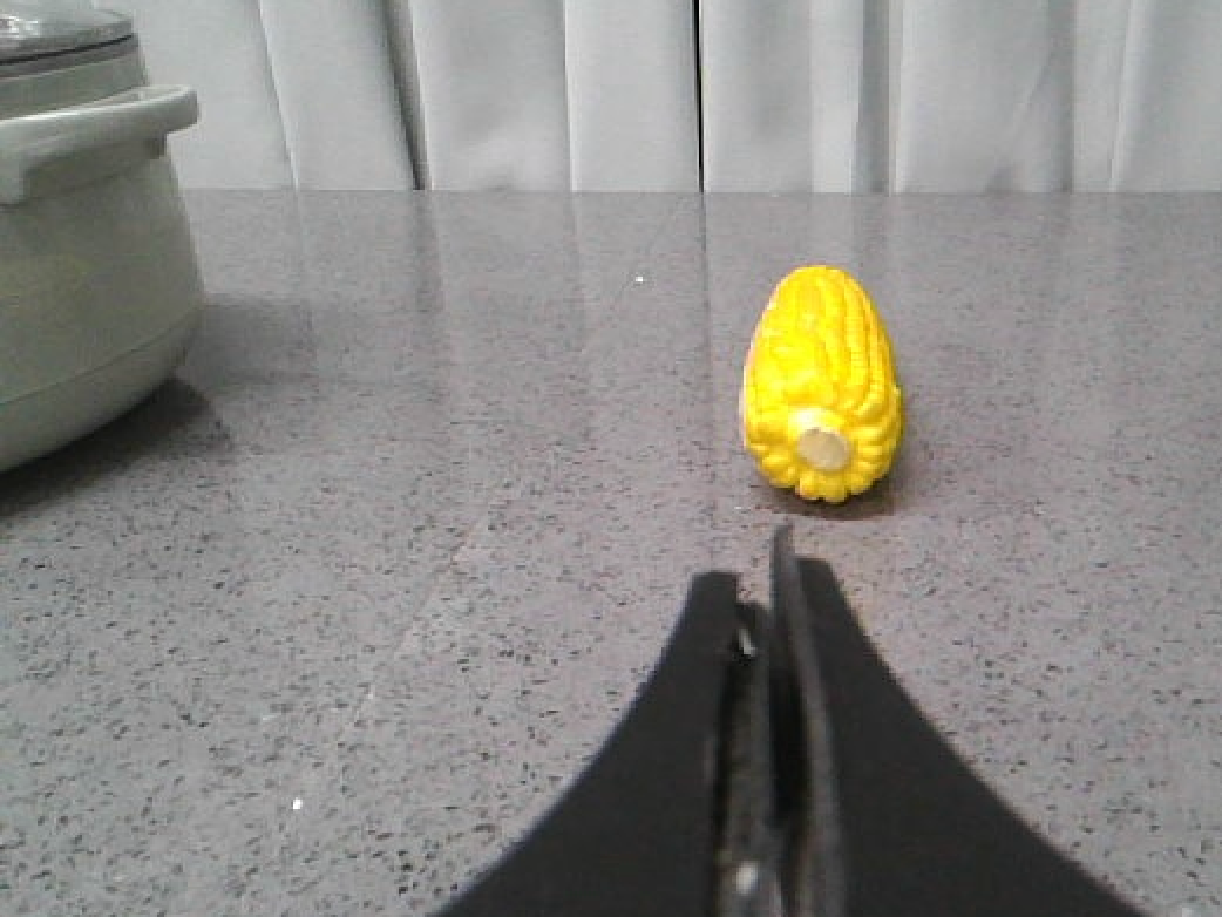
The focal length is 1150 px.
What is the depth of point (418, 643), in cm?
30.1
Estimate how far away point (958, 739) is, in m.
0.262
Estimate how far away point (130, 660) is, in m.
0.298
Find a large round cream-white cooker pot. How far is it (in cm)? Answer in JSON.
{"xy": [102, 289], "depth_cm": 38.8}
